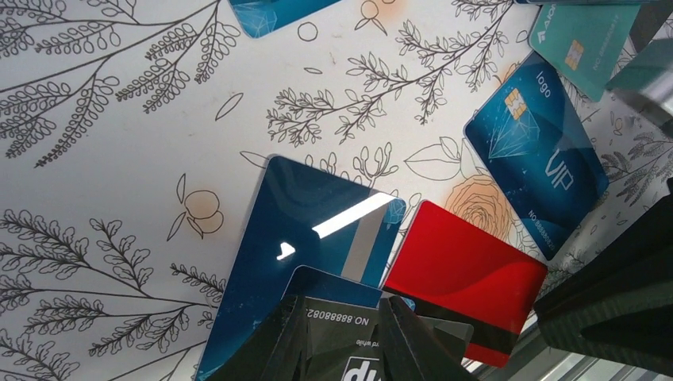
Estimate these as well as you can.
To get the blue VIP card at (524, 131) more centred, should the arm rotate the camera a bit right?
Answer:
Yes
If this image were projected onto a thin translucent screen, which side of the teal card at (578, 37) would the red card at (468, 278) seem to be on, left or right, to someone standing behind the screen?
Answer:
Right
To pan the camera from the red card at (468, 278) toward the teal card at (578, 37), which way should it turn, right or left?
Answer:
Right
Which vertical edge of the picture, right or left, is furthest from the blue VIP card at (524, 131)?
Answer:
Left
